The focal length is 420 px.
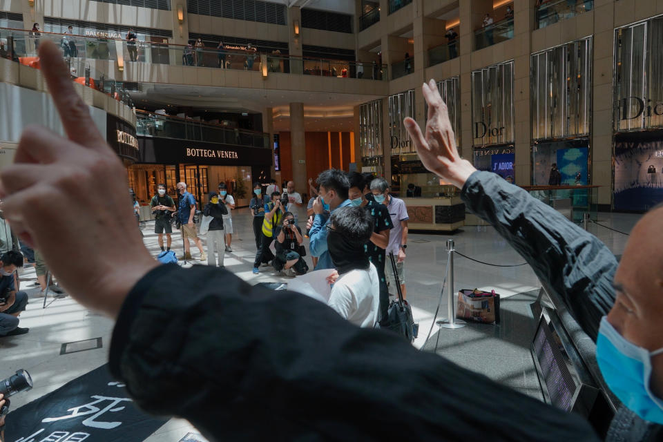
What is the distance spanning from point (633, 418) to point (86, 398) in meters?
3.85

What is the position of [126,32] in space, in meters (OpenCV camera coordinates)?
(-11.03, -10.14, 22.78)

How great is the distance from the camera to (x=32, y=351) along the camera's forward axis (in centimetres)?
463

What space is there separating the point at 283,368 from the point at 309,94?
24464mm

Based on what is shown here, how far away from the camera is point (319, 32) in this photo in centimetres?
2662

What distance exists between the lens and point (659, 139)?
45.8ft

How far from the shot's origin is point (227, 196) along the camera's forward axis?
980cm

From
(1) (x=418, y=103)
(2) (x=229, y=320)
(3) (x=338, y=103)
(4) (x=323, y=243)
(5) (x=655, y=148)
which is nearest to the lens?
(2) (x=229, y=320)

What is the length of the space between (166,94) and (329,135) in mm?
17653

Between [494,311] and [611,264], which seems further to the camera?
[494,311]

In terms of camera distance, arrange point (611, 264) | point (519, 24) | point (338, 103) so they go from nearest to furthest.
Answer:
point (611, 264), point (519, 24), point (338, 103)

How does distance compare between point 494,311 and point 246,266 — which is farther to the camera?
point 246,266

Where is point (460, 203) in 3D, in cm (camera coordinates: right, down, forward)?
(407, -55, 1334)

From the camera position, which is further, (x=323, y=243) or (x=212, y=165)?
(x=212, y=165)

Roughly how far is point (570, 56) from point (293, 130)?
14964 mm

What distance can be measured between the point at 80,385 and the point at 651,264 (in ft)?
14.1

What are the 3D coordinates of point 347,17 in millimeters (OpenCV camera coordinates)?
(1005, -13151, 27438)

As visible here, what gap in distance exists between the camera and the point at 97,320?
18.7 feet

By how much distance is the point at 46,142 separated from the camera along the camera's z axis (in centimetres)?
44

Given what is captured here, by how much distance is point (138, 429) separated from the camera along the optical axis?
3.06 metres

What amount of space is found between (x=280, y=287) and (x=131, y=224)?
3.66 meters

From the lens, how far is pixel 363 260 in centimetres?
270

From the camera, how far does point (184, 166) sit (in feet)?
76.4
